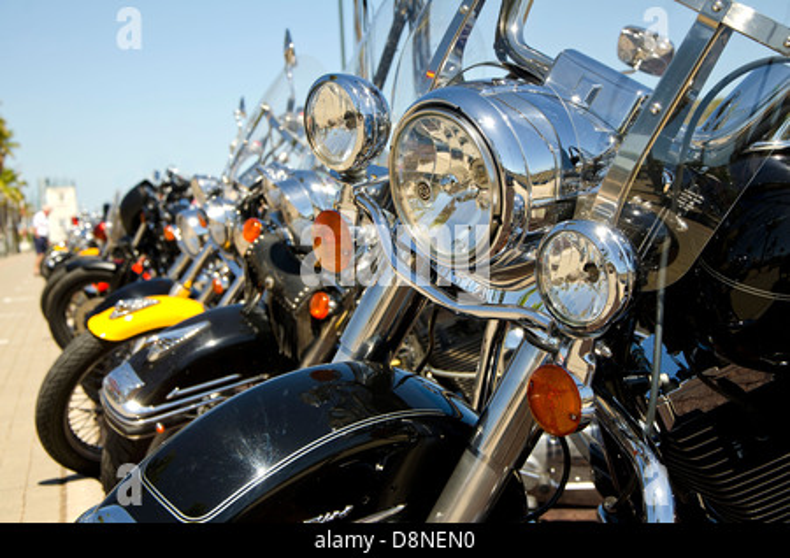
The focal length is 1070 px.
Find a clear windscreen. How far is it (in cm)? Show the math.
Pixel: (276, 123)
Edges: (232, 181), (313, 58)
Span in the image = √((313 - 232)² + (181 - 58)²) = 147 px
True span ≈ 42.1 cm
Distance = focal length × true span / span in the image = 1070 × 42.1 / 147 = 306.4 cm
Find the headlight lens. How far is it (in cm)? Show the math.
Pixel: (445, 186)
Edges: (425, 111), (467, 260)
Span in the image = √((467 - 425)² + (260 - 111)²) = 155 px
True span ≈ 17.7 cm
Distance = focal length × true span / span in the image = 1070 × 17.7 / 155 = 122.2 cm
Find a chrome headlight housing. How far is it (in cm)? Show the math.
Pixel: (492, 172)
Edges: (401, 220), (599, 120)
Span in the image = √((599 - 401)² + (220 - 120)²) = 222 px
True span ≈ 24.8 cm
Distance = focal length × true span / span in the image = 1070 × 24.8 / 222 = 119.5 cm
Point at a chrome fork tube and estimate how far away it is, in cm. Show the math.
Pixel: (492, 444)
Edges: (455, 522), (538, 348)
Span in the image = √((538 - 455)² + (522 - 348)²) = 193 px
True span ≈ 22.2 cm
Distance = focal length × true span / span in the image = 1070 × 22.2 / 193 = 123.1 cm
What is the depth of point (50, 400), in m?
2.505
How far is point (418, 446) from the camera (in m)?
1.297
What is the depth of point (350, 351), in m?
1.530
